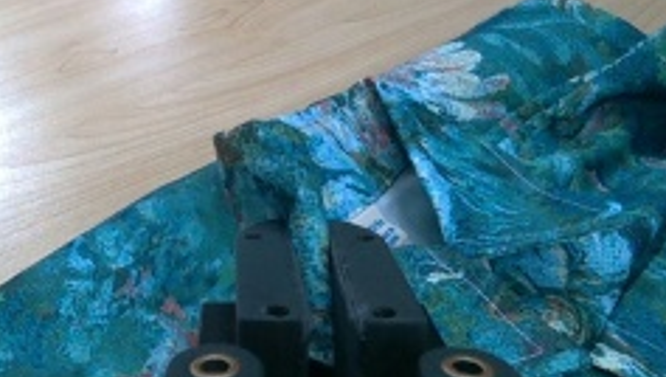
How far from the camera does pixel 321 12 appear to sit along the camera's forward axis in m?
0.353

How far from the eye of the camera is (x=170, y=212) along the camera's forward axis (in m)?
0.189

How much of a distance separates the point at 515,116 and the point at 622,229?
0.067 m

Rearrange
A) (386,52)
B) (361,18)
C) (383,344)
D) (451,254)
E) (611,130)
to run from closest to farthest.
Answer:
(383,344) → (451,254) → (611,130) → (386,52) → (361,18)

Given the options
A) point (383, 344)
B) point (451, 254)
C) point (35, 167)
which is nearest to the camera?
point (383, 344)

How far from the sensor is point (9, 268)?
0.599 feet

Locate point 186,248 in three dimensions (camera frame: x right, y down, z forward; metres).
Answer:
(-0.046, 0.019, 0.185)

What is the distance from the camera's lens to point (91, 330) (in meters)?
0.160

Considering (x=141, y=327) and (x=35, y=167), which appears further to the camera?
(x=35, y=167)

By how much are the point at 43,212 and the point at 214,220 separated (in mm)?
66

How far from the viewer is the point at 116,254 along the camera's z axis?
0.578ft

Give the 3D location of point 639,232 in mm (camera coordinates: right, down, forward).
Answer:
(100, 15, 214)

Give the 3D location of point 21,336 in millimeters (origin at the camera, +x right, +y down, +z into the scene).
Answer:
(-83, 39, 151)

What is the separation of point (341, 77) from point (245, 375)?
0.802 feet

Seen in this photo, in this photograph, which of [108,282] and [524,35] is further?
[524,35]

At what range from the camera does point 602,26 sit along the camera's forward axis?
29.4cm

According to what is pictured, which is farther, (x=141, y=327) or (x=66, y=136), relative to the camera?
(x=66, y=136)

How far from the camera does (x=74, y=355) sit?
0.503ft

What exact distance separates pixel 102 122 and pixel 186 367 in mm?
205

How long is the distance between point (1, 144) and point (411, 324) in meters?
0.211

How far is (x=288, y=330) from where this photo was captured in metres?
0.076

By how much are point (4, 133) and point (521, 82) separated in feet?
0.705

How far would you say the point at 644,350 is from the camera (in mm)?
186
